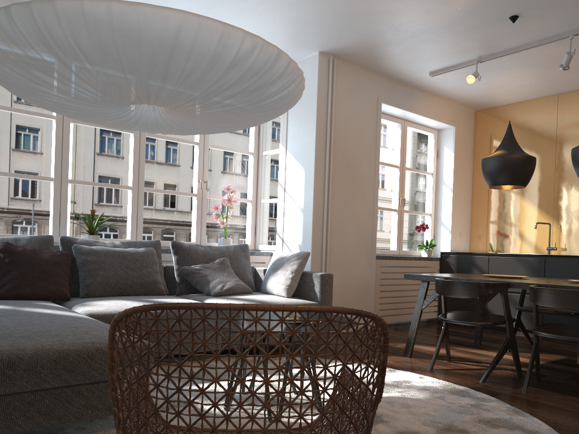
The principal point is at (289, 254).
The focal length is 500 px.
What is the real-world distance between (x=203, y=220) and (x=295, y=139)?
1267 millimetres

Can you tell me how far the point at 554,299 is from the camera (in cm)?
294

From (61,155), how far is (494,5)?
374 centimetres

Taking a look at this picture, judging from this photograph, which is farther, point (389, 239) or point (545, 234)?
point (389, 239)

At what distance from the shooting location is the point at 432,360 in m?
3.69

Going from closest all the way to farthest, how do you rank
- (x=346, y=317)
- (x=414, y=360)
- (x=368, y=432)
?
(x=346, y=317)
(x=368, y=432)
(x=414, y=360)

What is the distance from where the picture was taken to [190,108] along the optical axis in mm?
2216

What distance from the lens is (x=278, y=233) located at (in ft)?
17.4

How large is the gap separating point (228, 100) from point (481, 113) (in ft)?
17.8

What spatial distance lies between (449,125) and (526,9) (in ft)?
7.95

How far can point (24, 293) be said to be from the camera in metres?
3.32

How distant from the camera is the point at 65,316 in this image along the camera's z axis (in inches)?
105

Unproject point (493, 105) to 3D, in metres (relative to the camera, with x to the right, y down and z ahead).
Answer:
(2.61, -1.91, 6.41)

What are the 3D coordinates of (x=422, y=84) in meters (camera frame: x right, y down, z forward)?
(1.52, -1.95, 5.72)

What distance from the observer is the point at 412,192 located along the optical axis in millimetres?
51577

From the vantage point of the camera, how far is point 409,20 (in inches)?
164

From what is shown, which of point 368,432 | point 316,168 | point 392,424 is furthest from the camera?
point 316,168

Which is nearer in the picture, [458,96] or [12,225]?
[458,96]

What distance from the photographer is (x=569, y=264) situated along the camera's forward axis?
5076mm

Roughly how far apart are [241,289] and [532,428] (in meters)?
2.48

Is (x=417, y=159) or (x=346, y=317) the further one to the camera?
(x=417, y=159)

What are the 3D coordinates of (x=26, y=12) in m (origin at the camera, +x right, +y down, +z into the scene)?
(-0.88, -0.81, 1.68)

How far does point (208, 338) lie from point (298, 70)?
1.46 meters
